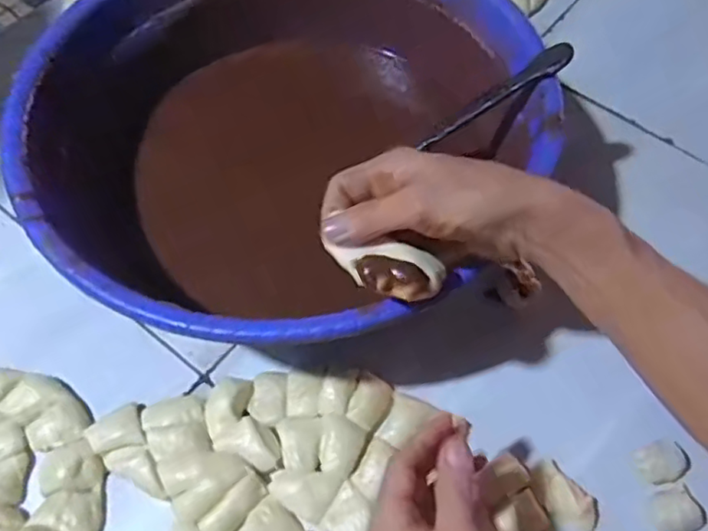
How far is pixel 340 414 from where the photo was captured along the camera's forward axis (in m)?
0.491

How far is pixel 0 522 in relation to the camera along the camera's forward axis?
1.564ft

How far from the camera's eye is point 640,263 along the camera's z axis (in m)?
0.322

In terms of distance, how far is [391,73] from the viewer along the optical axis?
65.1cm

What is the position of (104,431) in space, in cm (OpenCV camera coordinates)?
(-19.4, 13.3, 50.5)

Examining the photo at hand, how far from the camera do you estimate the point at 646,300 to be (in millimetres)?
321

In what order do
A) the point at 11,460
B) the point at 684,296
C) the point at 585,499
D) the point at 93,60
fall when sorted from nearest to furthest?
the point at 684,296
the point at 585,499
the point at 11,460
the point at 93,60

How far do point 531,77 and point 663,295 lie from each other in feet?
0.790

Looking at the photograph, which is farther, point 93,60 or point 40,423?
point 93,60

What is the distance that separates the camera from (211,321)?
0.405m

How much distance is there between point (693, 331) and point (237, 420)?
347mm

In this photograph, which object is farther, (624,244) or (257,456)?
(257,456)

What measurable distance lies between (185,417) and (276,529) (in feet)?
0.386

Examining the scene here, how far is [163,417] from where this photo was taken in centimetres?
51.1

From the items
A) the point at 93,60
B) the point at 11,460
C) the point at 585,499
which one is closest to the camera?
the point at 585,499

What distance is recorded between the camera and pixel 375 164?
1.200 ft

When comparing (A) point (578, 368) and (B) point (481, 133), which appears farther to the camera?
(B) point (481, 133)

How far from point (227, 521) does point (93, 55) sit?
41.2cm

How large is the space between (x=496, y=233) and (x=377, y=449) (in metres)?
0.223

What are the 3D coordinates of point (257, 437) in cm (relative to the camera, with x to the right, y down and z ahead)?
(-7.5, 13.8, 49.5)

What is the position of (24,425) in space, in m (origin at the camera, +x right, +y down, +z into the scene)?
(-0.261, 0.130, 0.520)

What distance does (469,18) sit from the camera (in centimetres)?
56.4

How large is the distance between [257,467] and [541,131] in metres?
0.347
